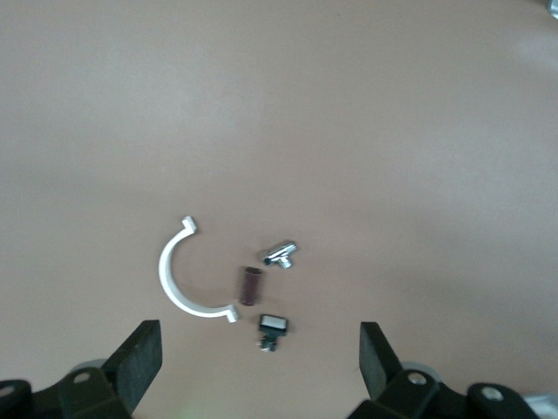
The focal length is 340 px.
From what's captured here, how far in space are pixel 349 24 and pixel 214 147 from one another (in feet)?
0.932

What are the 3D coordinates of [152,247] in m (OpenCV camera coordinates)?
(-0.229, 0.060, 0.594)

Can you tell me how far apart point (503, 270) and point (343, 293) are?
27.6 cm

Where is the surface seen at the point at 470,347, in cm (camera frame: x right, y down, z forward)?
(34.0, 24.3, 60.4)

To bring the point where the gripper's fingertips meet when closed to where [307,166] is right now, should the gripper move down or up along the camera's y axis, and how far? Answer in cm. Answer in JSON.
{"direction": "up", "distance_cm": 13.9}

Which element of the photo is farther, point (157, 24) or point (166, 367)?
point (166, 367)

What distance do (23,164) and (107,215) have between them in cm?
16.6

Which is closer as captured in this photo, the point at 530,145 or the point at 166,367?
the point at 530,145

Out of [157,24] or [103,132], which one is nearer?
[157,24]

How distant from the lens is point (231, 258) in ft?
1.941

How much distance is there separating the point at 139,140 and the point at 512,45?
608mm

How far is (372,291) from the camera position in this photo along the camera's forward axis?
0.592 meters

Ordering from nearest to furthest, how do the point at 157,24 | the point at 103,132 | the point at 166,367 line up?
1. the point at 157,24
2. the point at 103,132
3. the point at 166,367

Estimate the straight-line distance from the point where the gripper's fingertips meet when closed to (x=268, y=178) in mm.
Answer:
418

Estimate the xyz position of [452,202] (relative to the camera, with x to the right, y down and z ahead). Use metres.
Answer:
(0.285, -0.017, 0.560)

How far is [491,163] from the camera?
0.546 metres

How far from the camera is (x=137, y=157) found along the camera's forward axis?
0.568 m

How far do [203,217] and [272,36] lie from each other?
1.028 feet

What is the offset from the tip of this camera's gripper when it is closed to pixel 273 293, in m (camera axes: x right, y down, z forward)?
(-0.005, 0.080, 0.436)

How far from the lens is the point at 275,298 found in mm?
601

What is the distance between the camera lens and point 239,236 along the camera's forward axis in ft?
1.916

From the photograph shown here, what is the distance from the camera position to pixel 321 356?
61.7 cm

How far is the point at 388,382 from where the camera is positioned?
11.1 cm

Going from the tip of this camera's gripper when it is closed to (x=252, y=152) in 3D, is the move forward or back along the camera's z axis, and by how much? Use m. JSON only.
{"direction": "forward", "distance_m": 0.394}

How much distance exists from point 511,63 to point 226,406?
76.8 centimetres

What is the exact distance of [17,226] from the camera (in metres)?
0.599

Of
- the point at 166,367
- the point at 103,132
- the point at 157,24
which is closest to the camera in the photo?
the point at 157,24
